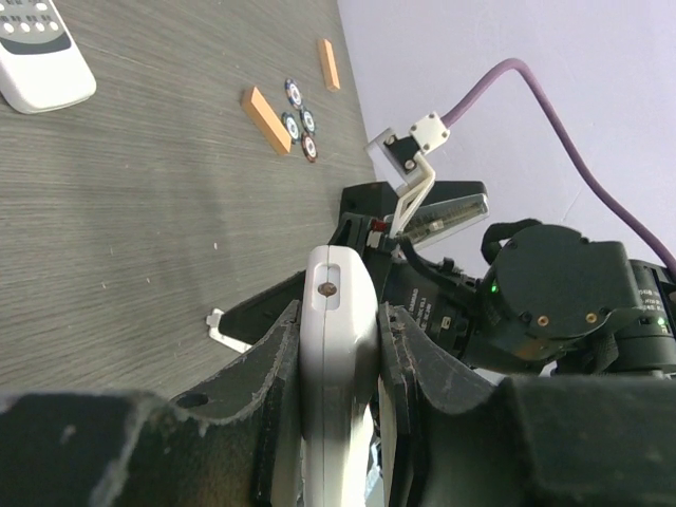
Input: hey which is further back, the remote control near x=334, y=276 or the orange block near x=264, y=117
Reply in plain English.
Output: I think the orange block.
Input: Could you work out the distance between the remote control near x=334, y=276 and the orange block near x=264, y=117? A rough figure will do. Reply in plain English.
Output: Looks like 39 centimetres.
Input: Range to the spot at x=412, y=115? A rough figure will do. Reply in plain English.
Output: 85 centimetres, roughly.
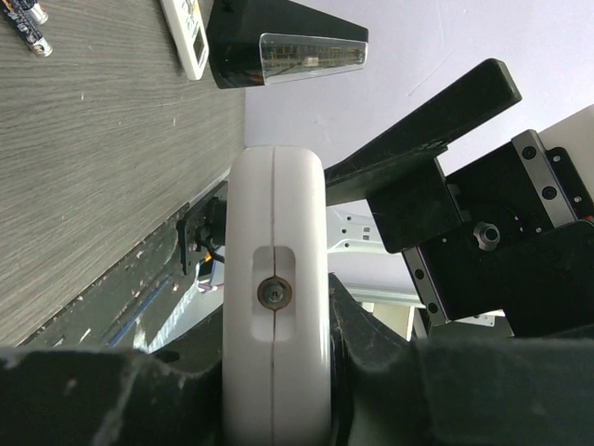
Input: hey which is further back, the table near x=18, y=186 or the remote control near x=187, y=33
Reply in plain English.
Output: I think the remote control.
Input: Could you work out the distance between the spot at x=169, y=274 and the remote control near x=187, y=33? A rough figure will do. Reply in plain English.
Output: Looks like 24 centimetres.
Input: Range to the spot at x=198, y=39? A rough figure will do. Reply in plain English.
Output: 40 centimetres, roughly.
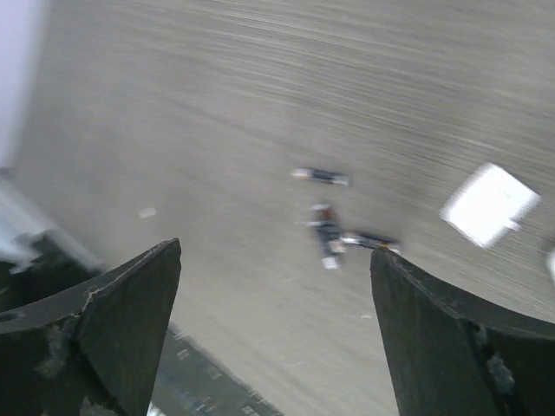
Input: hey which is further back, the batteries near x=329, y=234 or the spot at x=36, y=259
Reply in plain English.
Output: I think the spot at x=36, y=259.
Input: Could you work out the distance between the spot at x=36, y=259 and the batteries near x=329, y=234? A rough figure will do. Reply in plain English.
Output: Looks like 43 centimetres.
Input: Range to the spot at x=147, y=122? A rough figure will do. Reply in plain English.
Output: 43 centimetres, roughly.
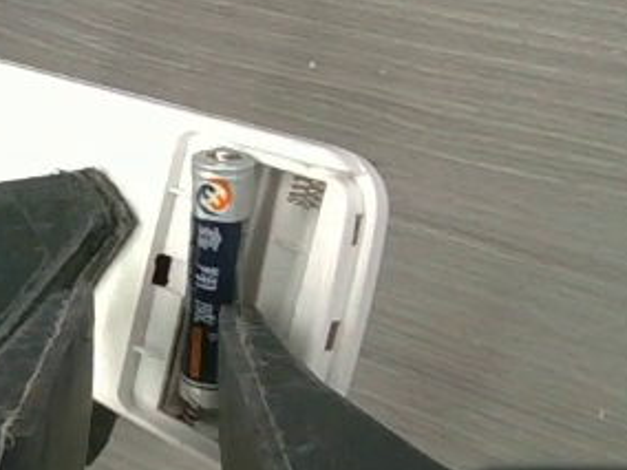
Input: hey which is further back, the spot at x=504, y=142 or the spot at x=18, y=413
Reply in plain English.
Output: I think the spot at x=504, y=142.
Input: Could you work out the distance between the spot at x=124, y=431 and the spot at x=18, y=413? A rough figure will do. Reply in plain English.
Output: Looks like 38 centimetres.
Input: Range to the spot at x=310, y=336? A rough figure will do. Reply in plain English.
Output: 14 centimetres, roughly.
